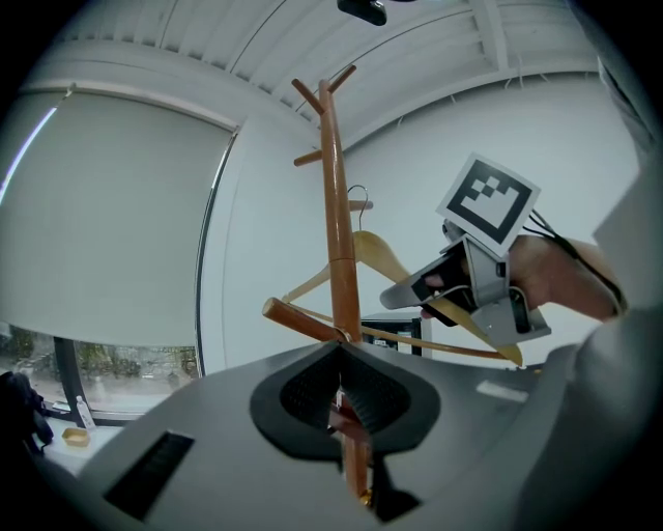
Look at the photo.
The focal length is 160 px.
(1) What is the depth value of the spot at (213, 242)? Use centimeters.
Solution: 69.8 cm
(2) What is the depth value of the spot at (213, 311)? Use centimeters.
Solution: 64.3 cm
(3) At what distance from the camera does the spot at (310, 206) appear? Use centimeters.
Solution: 125.9 cm
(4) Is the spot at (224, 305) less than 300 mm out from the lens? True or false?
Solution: false
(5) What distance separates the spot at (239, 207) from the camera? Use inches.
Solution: 32.5 in
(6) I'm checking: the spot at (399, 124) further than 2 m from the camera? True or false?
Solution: false
